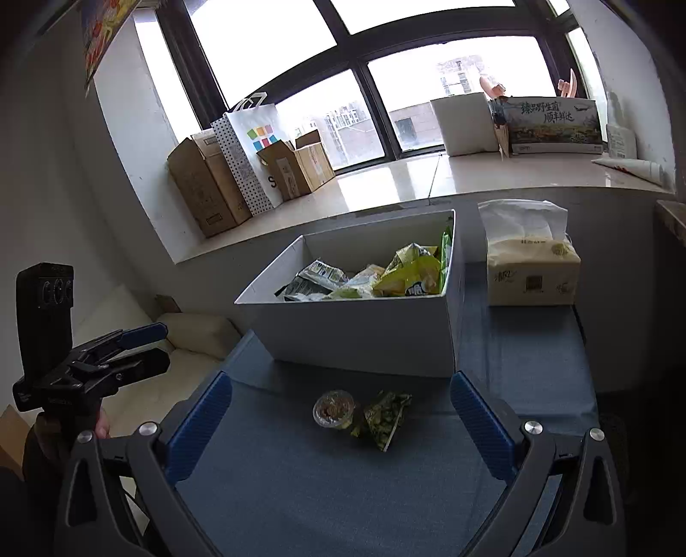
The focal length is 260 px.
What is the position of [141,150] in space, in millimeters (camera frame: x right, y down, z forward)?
(-762, -567, 690)

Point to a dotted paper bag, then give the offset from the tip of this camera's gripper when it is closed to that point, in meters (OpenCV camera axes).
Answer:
(248, 150), offset (-0.306, -0.534, 0.632)

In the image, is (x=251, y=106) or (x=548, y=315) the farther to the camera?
(x=251, y=106)

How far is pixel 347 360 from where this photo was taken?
0.33m

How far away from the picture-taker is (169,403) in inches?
32.21

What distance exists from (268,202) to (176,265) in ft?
1.40

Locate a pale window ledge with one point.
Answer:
(429,176)

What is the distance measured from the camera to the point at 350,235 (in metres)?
0.45

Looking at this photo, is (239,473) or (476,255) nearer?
(239,473)

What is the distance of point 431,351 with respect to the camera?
25.7 cm

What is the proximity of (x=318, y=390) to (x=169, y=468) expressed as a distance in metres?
0.29

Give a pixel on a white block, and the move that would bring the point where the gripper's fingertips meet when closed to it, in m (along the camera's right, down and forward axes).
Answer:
[465, 124], offset (0.349, -0.509, 0.419)

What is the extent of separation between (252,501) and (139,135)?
119.0cm

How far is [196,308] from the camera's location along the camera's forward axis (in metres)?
1.02

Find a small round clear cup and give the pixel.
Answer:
[334,408]

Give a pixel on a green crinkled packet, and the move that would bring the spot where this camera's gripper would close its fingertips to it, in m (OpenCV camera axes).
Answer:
(387, 414), offset (0.047, 0.077, 0.106)

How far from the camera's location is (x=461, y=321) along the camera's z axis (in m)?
0.33

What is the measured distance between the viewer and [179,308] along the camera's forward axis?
111.4cm

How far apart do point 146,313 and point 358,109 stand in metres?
1.39

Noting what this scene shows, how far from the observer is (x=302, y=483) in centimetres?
23.0

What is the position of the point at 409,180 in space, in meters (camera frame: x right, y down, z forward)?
(0.160, -0.262, 0.536)

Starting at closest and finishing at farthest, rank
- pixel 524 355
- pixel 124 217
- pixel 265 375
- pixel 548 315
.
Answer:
pixel 524 355
pixel 548 315
pixel 265 375
pixel 124 217
